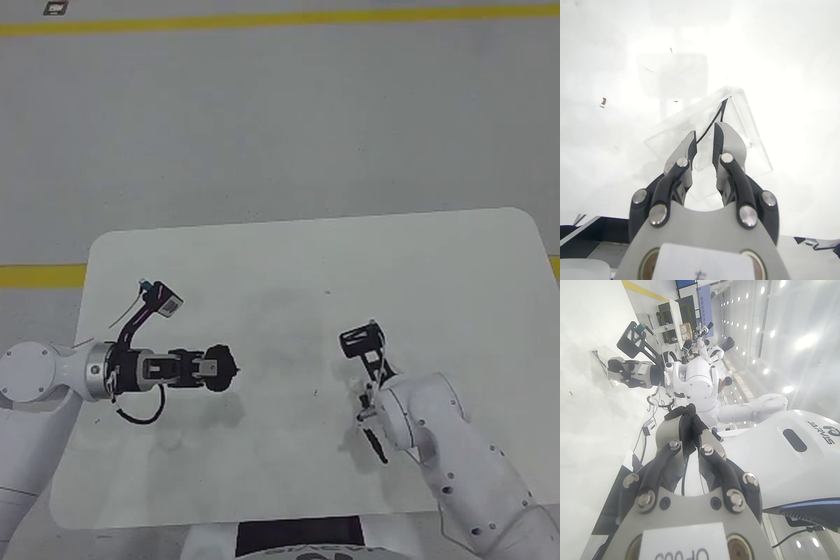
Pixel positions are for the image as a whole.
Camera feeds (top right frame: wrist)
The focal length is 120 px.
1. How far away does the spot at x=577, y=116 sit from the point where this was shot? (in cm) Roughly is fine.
about 13 cm
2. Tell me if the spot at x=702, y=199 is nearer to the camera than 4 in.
no
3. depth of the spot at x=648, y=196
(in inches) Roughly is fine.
about 3 in
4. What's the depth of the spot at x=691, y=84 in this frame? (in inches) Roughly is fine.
about 5 in
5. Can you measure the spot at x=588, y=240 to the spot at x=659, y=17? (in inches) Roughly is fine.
about 24 in
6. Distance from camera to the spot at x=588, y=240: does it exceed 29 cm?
yes
